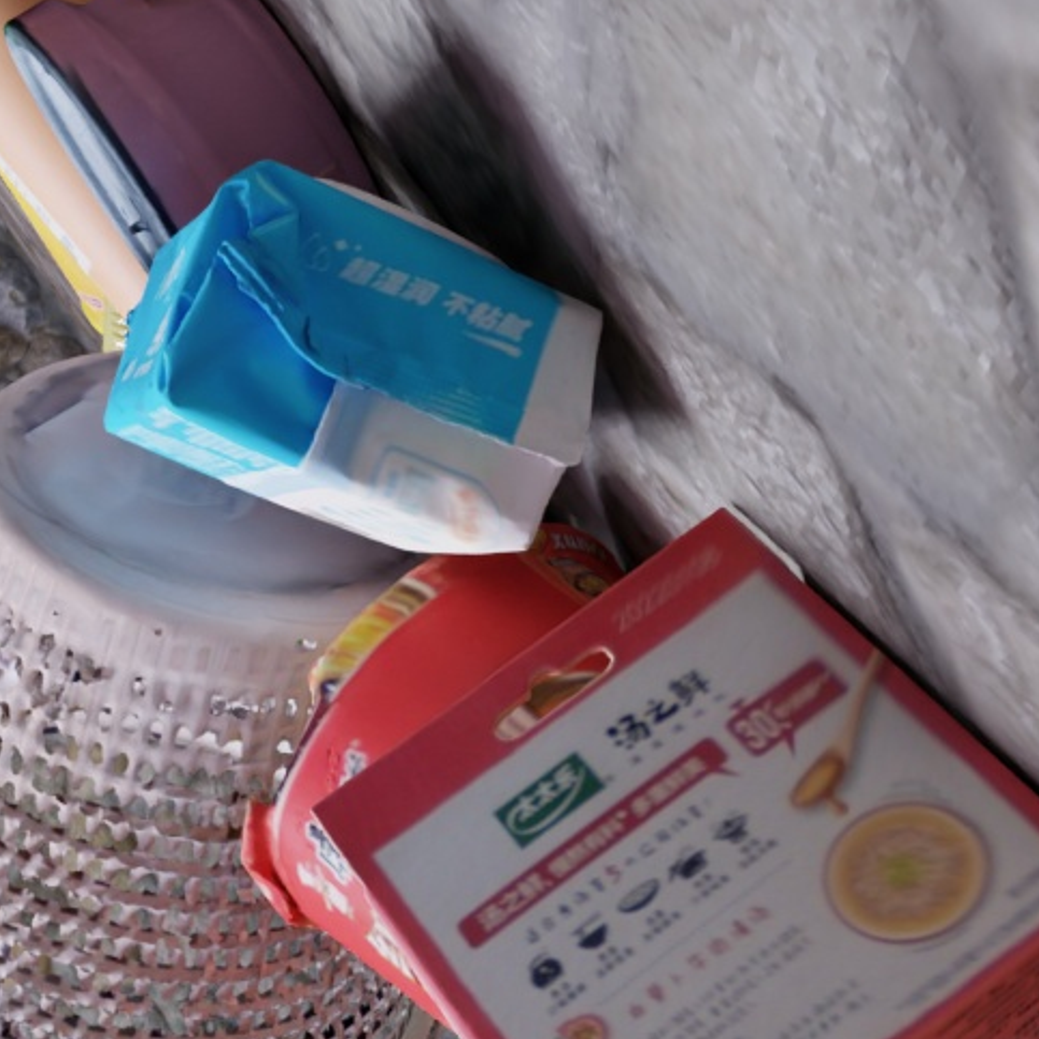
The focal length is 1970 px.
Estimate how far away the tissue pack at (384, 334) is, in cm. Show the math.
Opposite edges: (149, 271), (579, 460)
Actual size ≈ 10.9 cm
Size in the image = √((579 − 149)² + (460 − 271)²) = 470 px
Depth = focal length × actual size ÷ size in the image = 1970 × 10.9 ÷ 470 = 45.7 cm
